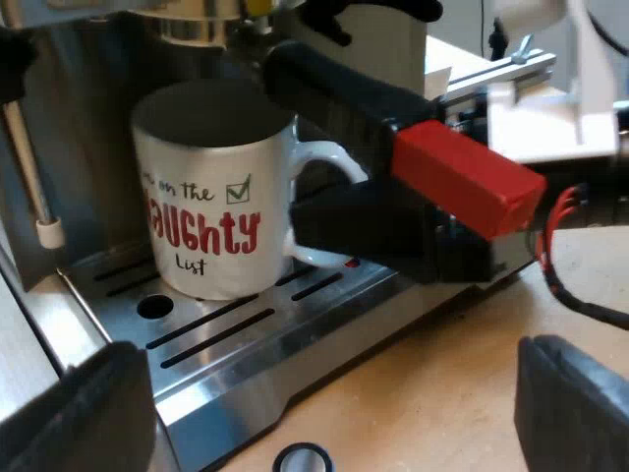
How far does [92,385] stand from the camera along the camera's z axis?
96mm

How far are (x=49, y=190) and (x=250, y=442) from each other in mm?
167

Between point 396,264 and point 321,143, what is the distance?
7.8 centimetres

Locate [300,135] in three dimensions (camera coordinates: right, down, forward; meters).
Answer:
(-0.011, -0.058, 0.301)

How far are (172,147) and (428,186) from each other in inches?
5.23

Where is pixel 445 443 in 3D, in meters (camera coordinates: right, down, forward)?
(0.067, 0.104, 0.324)

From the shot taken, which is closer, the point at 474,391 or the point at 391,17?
the point at 474,391

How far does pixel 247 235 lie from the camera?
299mm

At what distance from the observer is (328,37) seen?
309mm

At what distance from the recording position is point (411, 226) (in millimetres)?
243

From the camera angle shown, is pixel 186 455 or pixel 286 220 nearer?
pixel 186 455

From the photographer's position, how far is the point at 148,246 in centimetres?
35.4

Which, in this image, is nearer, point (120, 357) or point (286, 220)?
point (120, 357)

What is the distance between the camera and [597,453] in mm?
89

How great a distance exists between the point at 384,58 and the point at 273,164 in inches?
6.48

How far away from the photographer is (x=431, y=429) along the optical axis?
33.0 centimetres

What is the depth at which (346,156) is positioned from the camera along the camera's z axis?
0.290 meters
